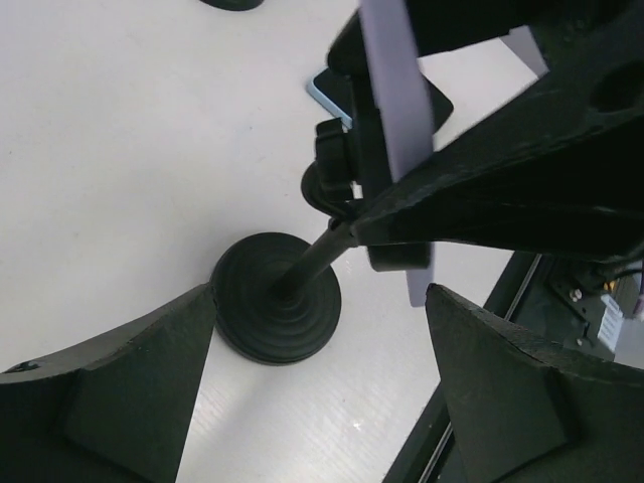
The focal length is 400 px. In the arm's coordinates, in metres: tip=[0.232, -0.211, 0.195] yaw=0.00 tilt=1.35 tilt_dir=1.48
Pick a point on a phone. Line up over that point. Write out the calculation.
Phone: at (327, 88)
Where the gripper would land: (232, 363)
Offset right in the picture: about 0.069 m
Offset up in the picture: about 0.296 m
Picture right, in the arm's axes = (cos(yaw), sin(yaw)) = (cos(0.00), sin(0.00)) = (1.000, 0.000)
Picture up, in the arm's axes = (-sin(yaw), cos(yaw)) = (0.000, 1.000)
Move = offset right * picture right + offset up * picture up = 0.069 * (1.000, 0.000) + 0.296 * (0.000, 1.000) = (0.069, 0.296) m
Goal = tip + move = (0.232, -0.211) + (0.069, 0.296) = (0.301, 0.085) m
Length of the move = sqrt(0.069^2 + 0.296^2) = 0.304 m
Lined up to begin with (within 0.02 m)? 0.304 >= 0.02, so no
